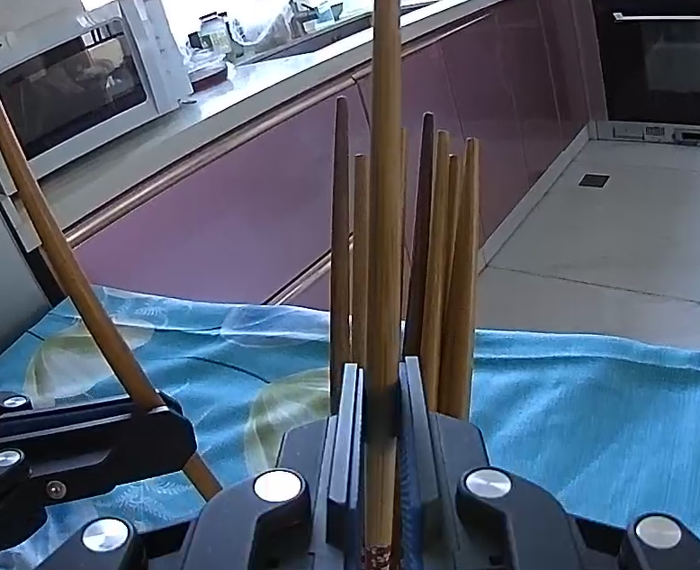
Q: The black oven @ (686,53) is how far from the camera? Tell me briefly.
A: Looks like 172 cm.
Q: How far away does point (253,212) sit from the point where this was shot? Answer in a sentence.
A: The camera is 99 cm from point (253,212).
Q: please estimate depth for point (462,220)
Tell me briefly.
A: Looks like 18 cm.
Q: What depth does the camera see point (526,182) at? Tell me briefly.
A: 183 cm from the camera.
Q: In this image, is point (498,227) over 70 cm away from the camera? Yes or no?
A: Yes
